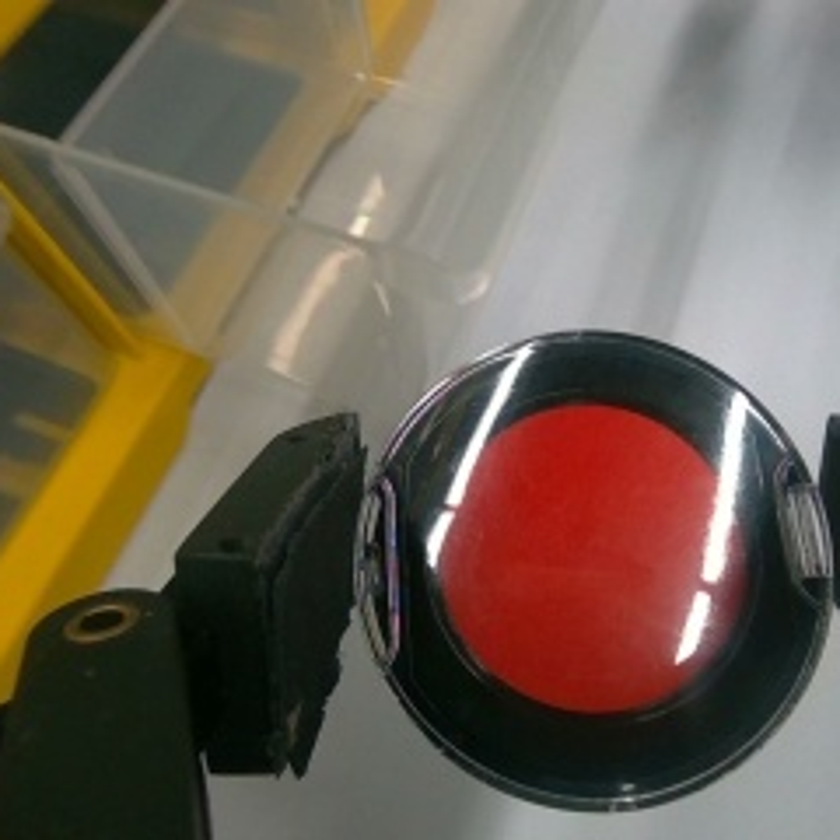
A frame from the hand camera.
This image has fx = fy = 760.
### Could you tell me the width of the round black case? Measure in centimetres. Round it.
5

